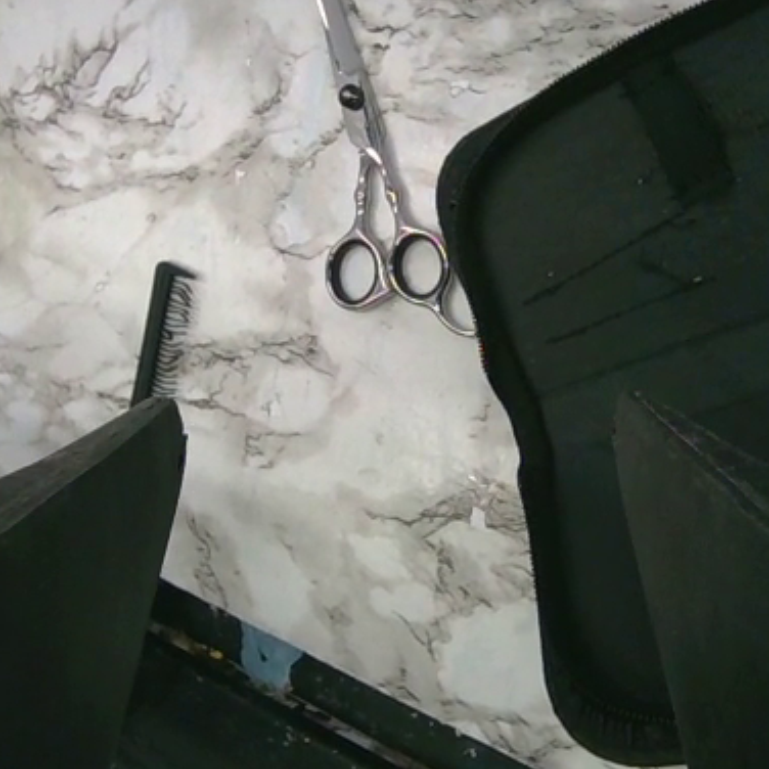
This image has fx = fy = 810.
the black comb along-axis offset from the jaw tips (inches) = 5.4
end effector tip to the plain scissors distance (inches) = 6.7
